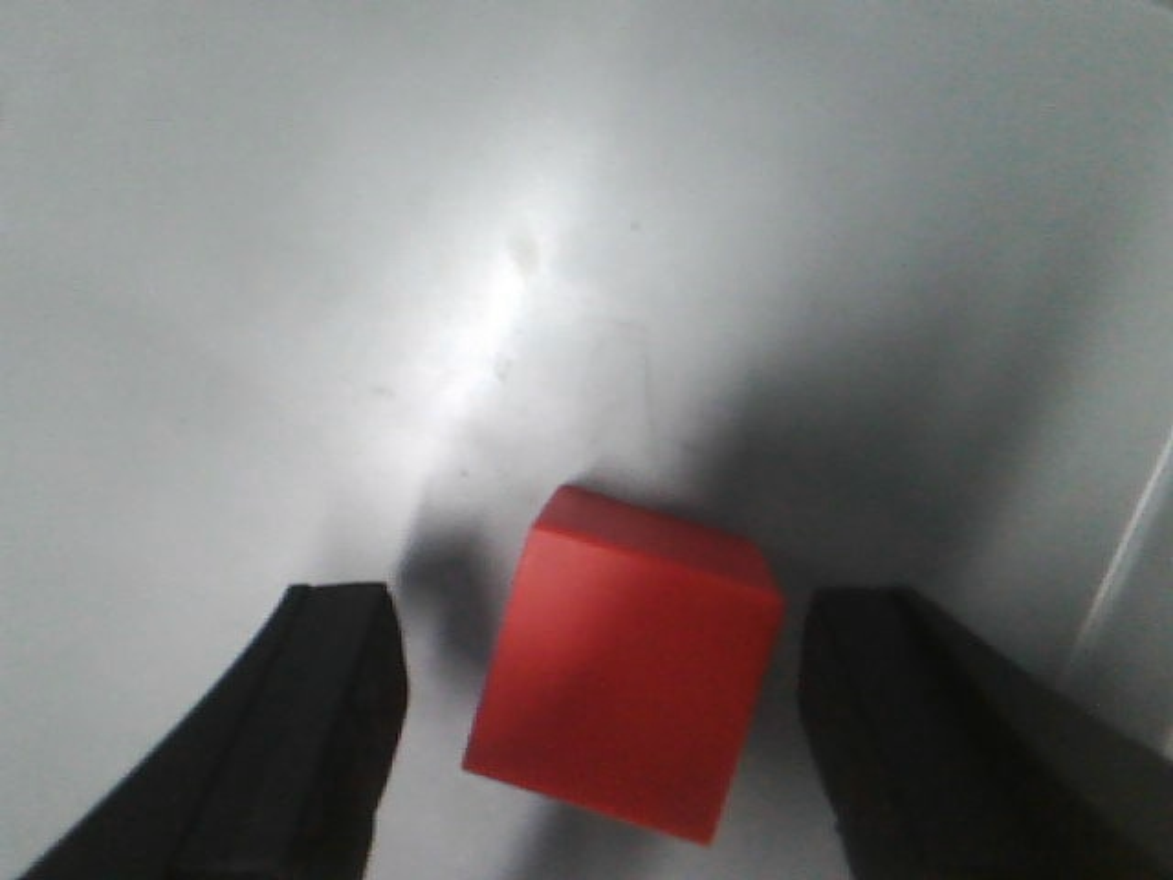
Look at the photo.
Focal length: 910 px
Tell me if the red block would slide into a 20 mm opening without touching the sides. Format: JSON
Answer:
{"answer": false}
